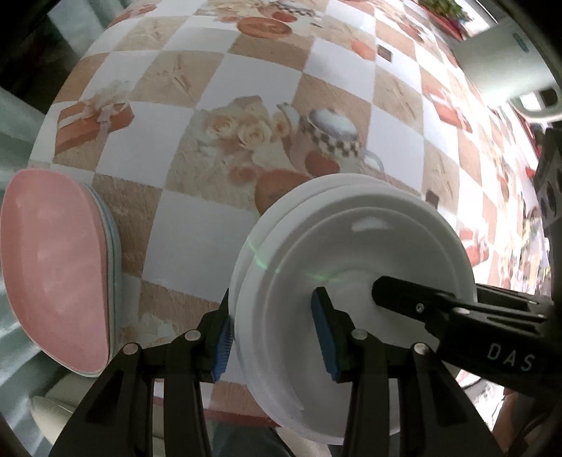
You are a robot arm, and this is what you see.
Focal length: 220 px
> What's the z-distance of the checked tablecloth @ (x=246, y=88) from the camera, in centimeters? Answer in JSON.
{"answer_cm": 12.6}
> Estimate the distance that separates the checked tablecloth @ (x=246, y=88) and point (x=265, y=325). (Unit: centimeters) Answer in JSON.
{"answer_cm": 15.1}
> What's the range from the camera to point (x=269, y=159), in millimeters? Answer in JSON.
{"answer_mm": 129}
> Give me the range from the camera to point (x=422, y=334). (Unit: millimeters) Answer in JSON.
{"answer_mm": 109}
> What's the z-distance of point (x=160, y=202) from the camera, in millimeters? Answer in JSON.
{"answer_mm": 122}
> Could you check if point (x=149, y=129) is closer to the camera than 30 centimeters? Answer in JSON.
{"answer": true}
